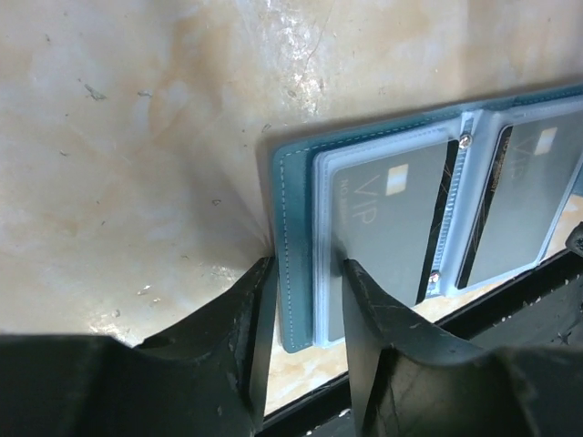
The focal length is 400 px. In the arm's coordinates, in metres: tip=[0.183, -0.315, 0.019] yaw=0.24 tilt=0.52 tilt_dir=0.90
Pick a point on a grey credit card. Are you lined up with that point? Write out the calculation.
Grey credit card: at (389, 190)
Spot straight below the gripper: (303, 265)
Gap right in the image ≈ 0.032 m
Gap up in the image ≈ 0.027 m
Image right, in the arm's axes = (cos(yaw), sin(yaw)) = (cos(0.24), sin(0.24)) = (0.971, 0.238)
Image up, in the arm's axes = (-sin(yaw), cos(yaw)) = (-0.238, 0.971)
Move = gap right × image right + gap up × image up = 0.032 × (0.971, 0.238) + 0.027 × (-0.238, 0.971) = (0.025, 0.034) m
New position = tip + move = (0.183, -0.315) + (0.025, 0.034) = (0.208, -0.281) m
Distance to move = √(0.025² + 0.034²) = 0.042 m
Lined up (within 0.02 m)? 0.042 ≥ 0.02, so no
